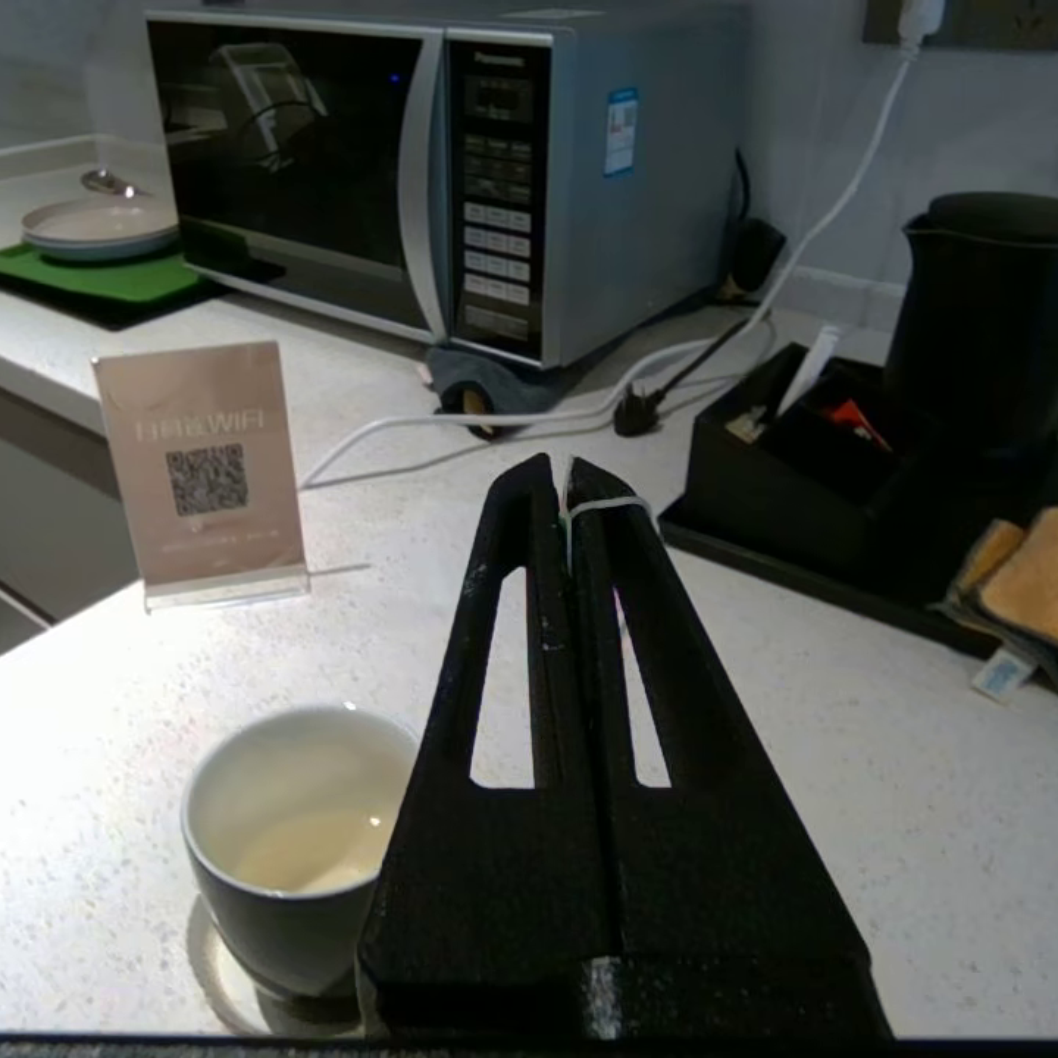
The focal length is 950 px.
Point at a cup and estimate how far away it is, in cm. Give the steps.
Pixel: (296, 788)
Edge pixels: (248, 973), (318, 706)
Span in the image = sqrt((318 - 248)^2 + (973 - 706)^2) = 276 px
True span: about 9.9 cm
Depth = focal length * true span / span in the image = 950 * 9.9 / 276 = 34.1 cm
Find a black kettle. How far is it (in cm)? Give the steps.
Pixel: (1014, 252)
Edge pixels: (1013, 454), (1048, 197)
Span in the image = sqrt((1048 - 1013)^2 + (454 - 197)^2) = 259 px
True span: about 17.6 cm
Depth = focal length * true span / span in the image = 950 * 17.6 / 259 = 64.6 cm
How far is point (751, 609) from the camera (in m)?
0.58
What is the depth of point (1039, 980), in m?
0.38
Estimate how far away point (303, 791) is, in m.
0.37
